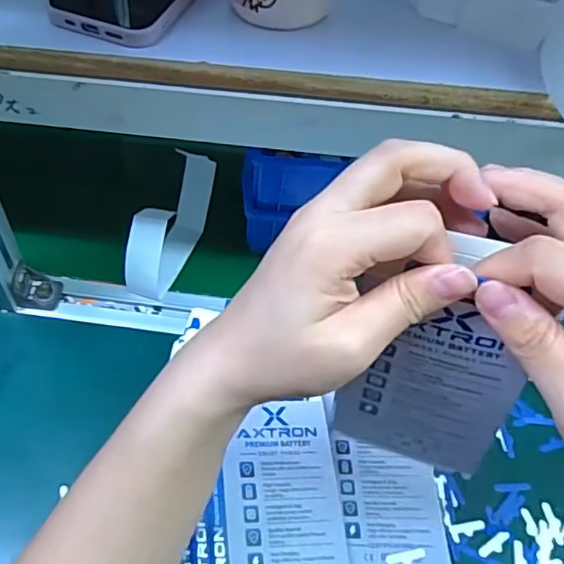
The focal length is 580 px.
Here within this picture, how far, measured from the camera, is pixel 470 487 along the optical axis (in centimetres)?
44.5

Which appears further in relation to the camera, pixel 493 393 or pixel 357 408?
pixel 357 408

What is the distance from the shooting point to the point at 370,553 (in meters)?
0.40

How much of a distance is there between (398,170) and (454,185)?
0.076 ft

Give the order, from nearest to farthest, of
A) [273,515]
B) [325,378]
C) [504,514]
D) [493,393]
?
[325,378]
[493,393]
[273,515]
[504,514]

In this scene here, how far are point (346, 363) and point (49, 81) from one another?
0.24 meters

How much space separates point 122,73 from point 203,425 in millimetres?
201

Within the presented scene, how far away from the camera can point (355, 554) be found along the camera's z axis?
397mm

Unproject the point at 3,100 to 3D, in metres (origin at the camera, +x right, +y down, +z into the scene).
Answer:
(-0.174, -0.113, 0.337)

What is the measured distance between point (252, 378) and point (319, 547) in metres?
0.20

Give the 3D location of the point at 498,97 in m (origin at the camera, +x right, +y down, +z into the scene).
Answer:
(0.115, -0.101, 0.328)

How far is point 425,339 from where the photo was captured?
0.28m

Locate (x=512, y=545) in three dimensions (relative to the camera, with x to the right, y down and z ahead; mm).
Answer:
(151, 175, 425)

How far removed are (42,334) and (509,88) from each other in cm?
39.1

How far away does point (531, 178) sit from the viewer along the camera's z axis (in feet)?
0.79

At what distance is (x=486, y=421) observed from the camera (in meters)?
0.31

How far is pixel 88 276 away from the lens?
79.3 centimetres

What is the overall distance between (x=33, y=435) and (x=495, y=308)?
13.61 inches

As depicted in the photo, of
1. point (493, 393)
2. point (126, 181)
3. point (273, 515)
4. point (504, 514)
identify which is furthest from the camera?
point (126, 181)

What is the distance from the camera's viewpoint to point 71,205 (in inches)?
29.06

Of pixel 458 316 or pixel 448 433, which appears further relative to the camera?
pixel 448 433

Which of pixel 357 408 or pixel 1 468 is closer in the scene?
pixel 357 408

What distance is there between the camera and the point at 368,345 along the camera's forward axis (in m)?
0.23
